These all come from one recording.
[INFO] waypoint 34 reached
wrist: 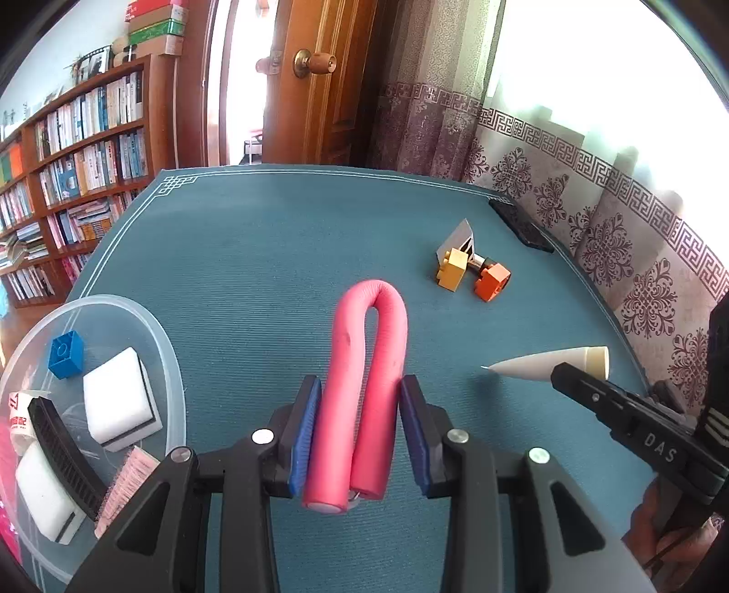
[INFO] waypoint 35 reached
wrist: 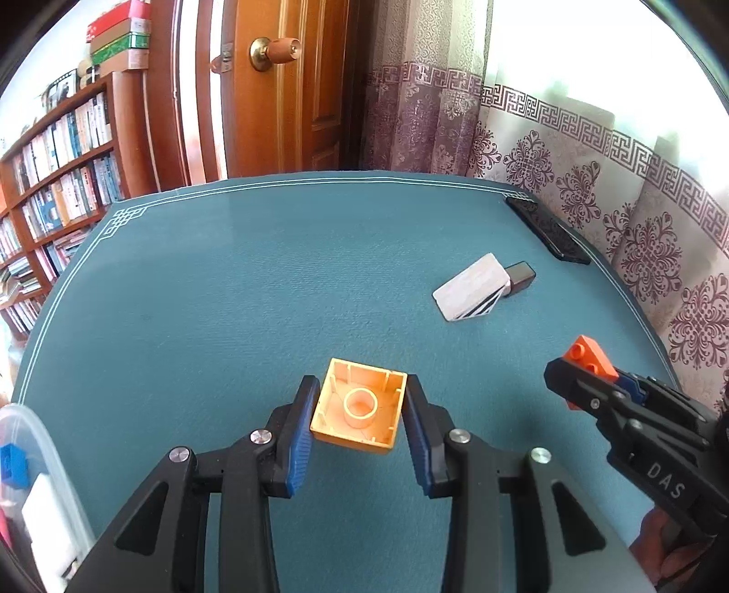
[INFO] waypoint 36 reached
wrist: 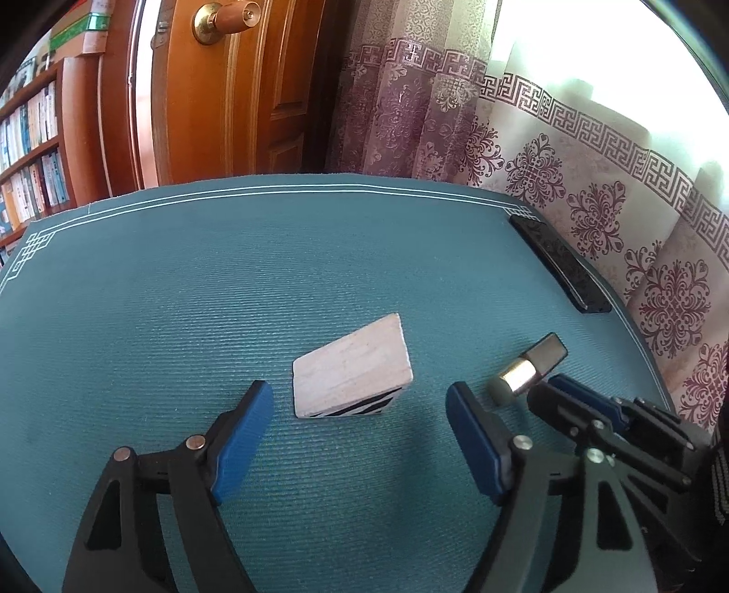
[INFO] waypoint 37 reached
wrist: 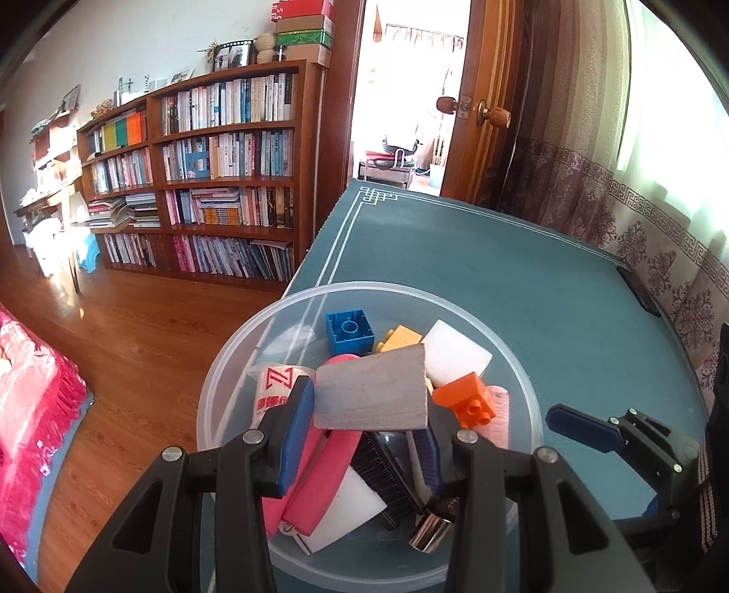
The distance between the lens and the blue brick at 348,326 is 21.7 centimetres.
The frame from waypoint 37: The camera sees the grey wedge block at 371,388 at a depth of 10.4 centimetres.
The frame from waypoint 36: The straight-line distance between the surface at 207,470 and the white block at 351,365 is 7.4 centimetres.
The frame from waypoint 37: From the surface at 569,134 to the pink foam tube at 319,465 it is 89.6 centimetres.
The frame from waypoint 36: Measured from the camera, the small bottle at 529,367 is 13.8 centimetres away.
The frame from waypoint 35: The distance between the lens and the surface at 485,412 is 15.8 centimetres.
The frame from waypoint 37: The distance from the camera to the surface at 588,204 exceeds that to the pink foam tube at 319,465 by 41.7 centimetres.
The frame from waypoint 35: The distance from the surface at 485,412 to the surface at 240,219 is 30.9 centimetres.
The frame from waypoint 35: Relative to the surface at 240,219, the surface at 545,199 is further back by 12.0 centimetres.
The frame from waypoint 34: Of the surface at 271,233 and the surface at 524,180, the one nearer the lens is the surface at 271,233.
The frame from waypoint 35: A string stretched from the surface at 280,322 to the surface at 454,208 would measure 28.9 centimetres.
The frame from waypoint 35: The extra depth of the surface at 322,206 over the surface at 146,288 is 11.3 centimetres.
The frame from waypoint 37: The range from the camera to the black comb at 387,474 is 13.4 centimetres.
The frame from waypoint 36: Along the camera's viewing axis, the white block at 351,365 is 12.2 centimetres out.
